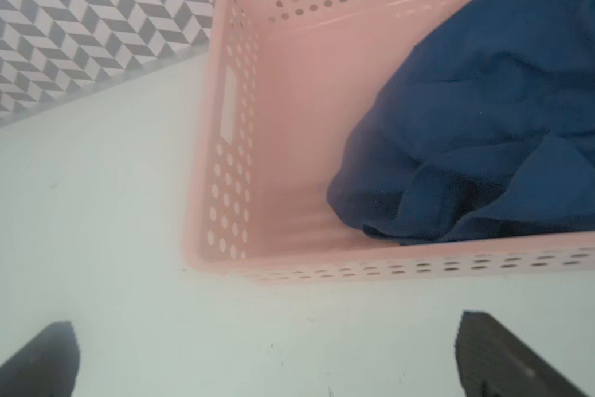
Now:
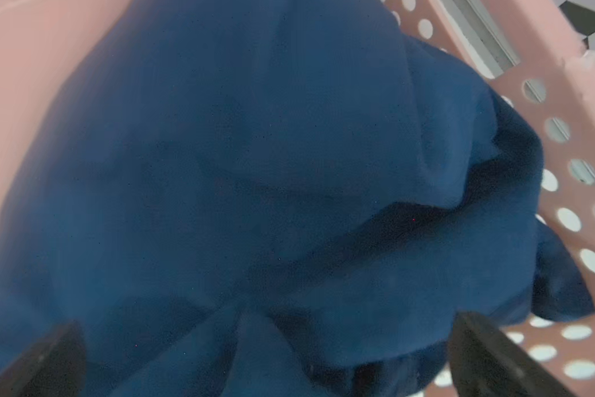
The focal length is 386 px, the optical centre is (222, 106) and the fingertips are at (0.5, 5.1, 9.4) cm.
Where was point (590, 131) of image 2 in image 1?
out of view
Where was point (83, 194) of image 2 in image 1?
[434, 88]
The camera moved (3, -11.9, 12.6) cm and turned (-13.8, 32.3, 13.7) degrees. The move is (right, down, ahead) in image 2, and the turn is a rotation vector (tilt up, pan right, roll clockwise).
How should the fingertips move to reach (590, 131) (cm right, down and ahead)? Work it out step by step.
Match in image 1: out of view, so can't triangulate
Estimated depth ≈ 12.2 cm
Right of the camera = (x - centre x) * depth / focal length = (590 - 222) * 12.2 / 386 = 11.6 cm
Down from the camera = (y - centre y) * depth / focal length = (131 - 106) * 12.2 / 386 = 0.8 cm
Offset = (right, down, depth) - fingertips = (11.6, 0.8, 12.2) - (0.5, 5.1, 9.4) = (11.1, -4.3, 2.8) cm
Between the fingers? no
